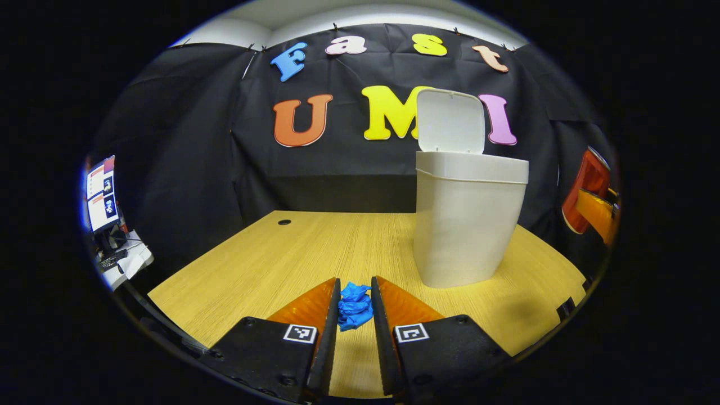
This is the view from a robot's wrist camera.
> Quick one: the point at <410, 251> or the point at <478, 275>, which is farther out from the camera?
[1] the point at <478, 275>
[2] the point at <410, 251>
[2] the point at <410, 251>
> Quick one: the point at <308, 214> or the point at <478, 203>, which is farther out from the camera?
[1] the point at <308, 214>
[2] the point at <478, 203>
[1] the point at <308, 214>
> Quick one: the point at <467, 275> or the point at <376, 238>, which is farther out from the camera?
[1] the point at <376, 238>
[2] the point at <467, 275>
[1] the point at <376, 238>
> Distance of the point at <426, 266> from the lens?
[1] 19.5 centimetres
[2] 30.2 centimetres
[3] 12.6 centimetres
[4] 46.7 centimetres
[2] 30.2 centimetres
